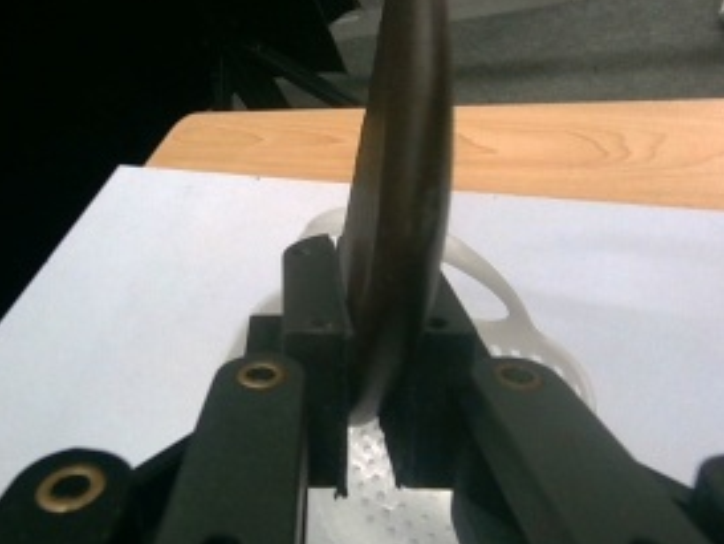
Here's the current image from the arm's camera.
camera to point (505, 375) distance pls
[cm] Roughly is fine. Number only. 8
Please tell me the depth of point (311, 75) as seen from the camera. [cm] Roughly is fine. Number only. 144
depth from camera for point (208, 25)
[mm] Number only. 1382
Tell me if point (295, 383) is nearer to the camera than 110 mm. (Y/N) Y
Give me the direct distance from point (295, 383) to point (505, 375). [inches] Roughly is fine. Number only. 1
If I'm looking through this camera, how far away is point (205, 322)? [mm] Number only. 391
